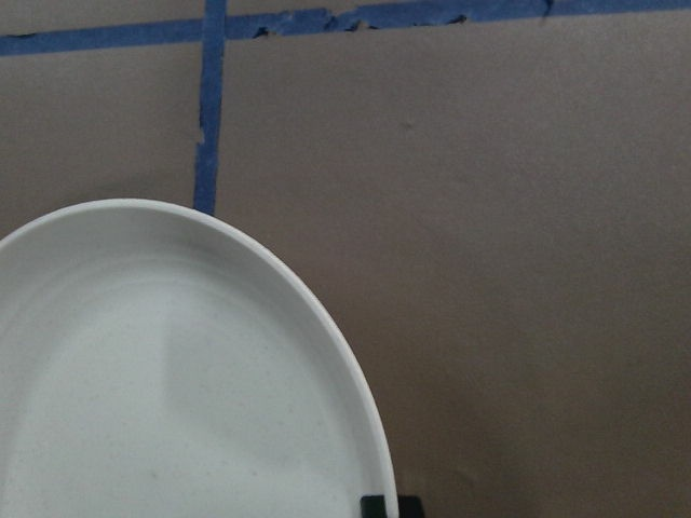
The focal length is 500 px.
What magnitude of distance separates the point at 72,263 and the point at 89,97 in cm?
7.4

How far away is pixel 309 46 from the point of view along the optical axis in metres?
0.191

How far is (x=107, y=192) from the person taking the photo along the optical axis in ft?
0.684

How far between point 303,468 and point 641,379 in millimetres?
116

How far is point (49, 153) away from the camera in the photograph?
0.216m

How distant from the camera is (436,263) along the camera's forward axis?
0.176m

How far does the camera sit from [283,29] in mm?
194

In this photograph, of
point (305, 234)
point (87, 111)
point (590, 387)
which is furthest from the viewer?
point (87, 111)

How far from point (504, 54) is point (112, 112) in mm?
158

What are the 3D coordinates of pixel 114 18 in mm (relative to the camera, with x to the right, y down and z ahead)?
(-99, -101, 212)

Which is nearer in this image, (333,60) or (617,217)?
(617,217)

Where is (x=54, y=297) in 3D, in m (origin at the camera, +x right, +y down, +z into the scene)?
(-0.116, 0.016, 0.198)

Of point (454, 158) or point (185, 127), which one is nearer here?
point (454, 158)

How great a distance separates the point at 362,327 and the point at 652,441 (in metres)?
0.100

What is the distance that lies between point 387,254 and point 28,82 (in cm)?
17.8

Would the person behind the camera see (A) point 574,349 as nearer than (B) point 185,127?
Yes

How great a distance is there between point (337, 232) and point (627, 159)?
101mm

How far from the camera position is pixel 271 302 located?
180mm

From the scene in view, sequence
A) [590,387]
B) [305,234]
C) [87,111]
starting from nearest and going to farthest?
[590,387]
[305,234]
[87,111]

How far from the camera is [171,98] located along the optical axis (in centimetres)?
20.4

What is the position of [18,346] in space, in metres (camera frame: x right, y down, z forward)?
(-0.133, 0.036, 0.202)

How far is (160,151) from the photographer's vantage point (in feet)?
0.669

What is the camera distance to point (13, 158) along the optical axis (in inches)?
8.69
